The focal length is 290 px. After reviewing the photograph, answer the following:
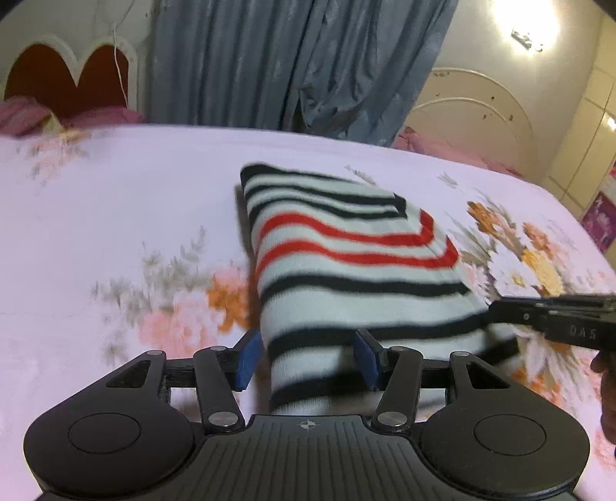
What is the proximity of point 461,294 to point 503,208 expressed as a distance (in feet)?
1.419

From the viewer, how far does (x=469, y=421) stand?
55mm

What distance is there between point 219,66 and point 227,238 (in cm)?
131.4

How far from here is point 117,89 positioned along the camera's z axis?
1053mm

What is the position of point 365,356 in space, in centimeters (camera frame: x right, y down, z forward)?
(2.4, 3.8, 12.1)

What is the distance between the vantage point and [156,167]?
345mm

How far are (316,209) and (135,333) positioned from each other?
19.2 cm

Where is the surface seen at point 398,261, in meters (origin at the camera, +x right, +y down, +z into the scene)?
(0.077, -0.006, 0.243)

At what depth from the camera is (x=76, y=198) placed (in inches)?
10.56

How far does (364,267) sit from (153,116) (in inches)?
60.09

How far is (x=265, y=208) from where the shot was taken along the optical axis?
0.257 meters

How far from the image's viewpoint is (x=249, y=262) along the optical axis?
27.5 cm

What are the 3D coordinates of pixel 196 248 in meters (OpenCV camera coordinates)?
(-0.111, -0.020, 0.270)

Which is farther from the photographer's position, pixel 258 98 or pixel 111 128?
pixel 258 98

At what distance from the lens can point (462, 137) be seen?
165.4cm

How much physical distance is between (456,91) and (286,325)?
1945 mm

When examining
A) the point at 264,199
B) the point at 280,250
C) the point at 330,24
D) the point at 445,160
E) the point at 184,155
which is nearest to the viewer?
the point at 280,250

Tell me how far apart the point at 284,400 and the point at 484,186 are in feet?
2.183

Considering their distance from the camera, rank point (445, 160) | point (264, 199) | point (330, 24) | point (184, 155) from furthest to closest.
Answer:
1. point (330, 24)
2. point (445, 160)
3. point (184, 155)
4. point (264, 199)

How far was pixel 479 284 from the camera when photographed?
1.087 feet

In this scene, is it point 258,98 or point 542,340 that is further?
point 258,98

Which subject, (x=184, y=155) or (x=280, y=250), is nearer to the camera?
(x=280, y=250)

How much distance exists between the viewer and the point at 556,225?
1.826 ft
